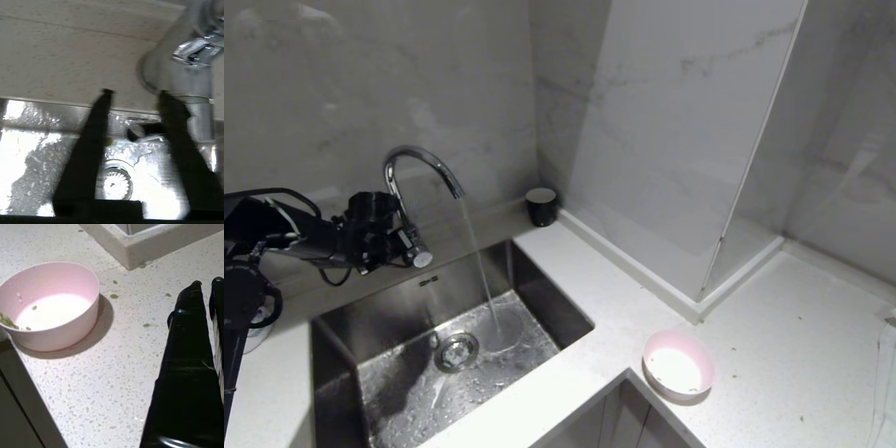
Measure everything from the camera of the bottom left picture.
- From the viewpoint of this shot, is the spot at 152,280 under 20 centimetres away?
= No
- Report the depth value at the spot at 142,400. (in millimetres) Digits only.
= 378
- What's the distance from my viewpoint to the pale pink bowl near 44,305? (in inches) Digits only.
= 19.6
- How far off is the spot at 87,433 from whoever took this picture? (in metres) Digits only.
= 0.366
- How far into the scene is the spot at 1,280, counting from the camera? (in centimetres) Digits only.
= 55.0
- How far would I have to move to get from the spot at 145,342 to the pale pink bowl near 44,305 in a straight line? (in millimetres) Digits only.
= 149
